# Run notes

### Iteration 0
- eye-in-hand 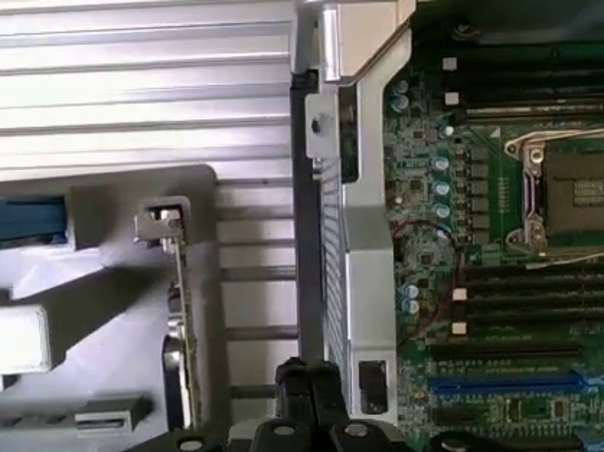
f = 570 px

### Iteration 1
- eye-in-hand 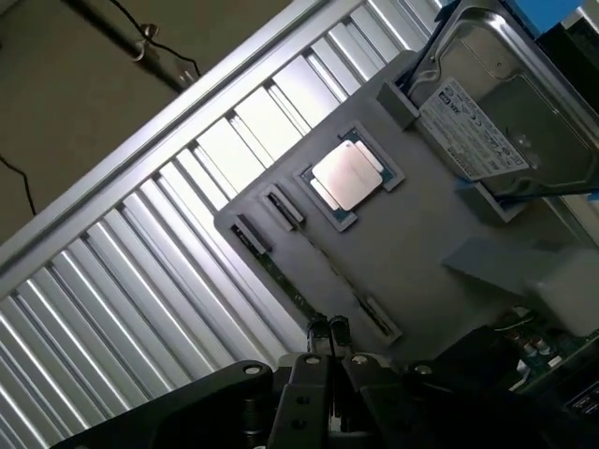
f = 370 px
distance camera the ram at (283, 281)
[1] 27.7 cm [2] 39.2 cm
1
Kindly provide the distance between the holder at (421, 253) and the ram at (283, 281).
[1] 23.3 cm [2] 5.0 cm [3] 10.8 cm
3
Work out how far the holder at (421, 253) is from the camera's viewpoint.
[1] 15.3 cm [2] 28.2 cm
2
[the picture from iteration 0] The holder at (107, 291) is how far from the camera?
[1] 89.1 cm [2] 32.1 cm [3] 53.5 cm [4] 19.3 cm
2
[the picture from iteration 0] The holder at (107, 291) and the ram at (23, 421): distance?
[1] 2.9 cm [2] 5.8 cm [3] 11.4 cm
3
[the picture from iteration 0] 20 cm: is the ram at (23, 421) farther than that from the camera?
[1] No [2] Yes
2
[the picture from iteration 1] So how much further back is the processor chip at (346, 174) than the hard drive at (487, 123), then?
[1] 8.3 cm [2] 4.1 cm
1
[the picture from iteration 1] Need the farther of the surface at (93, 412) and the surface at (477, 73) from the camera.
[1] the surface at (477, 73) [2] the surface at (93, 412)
2
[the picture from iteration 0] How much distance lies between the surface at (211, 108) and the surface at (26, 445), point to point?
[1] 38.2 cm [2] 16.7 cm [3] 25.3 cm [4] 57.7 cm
3
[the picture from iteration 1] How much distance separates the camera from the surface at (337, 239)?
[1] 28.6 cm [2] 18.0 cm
1
